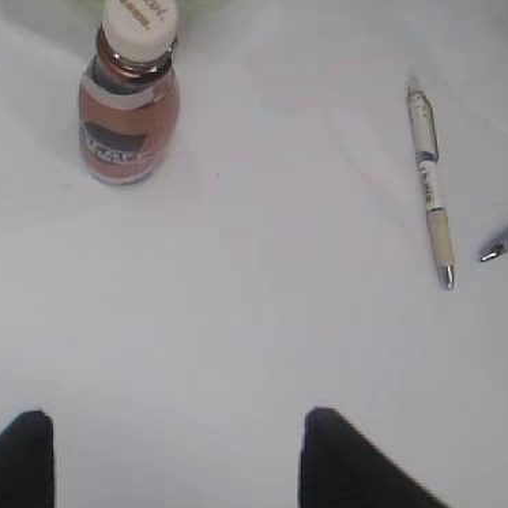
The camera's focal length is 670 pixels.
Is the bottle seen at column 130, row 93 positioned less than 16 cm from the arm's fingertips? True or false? False.
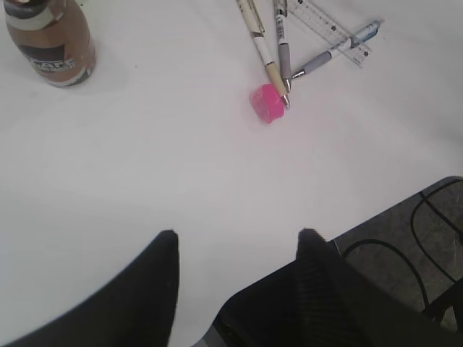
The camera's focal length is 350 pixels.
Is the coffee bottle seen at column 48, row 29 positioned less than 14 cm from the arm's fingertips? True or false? False.
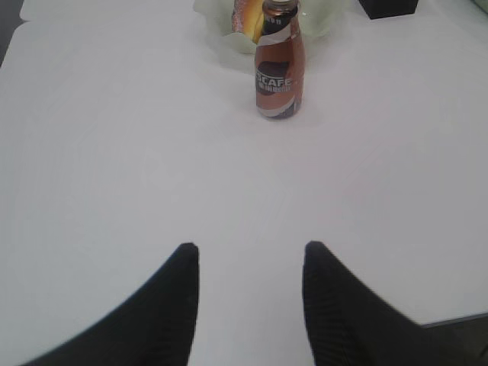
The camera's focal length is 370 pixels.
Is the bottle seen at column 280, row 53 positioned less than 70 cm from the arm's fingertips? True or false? True.
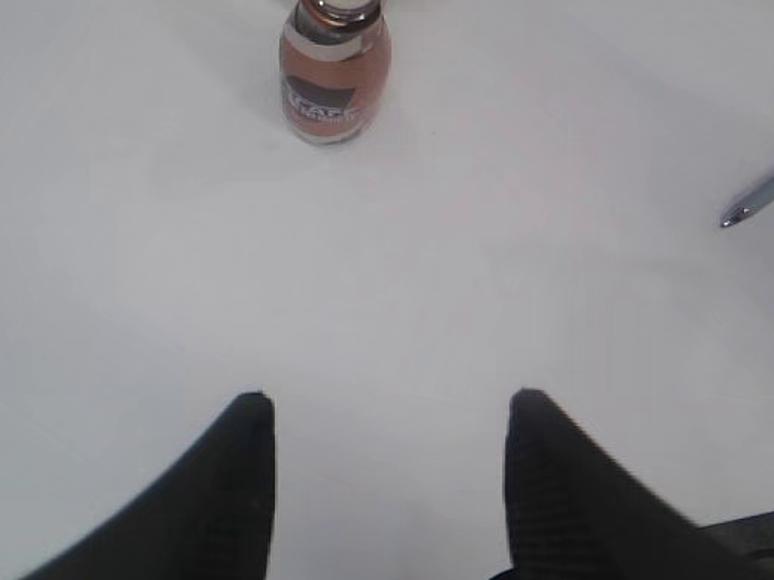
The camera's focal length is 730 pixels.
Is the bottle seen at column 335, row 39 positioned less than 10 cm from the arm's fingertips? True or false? False.
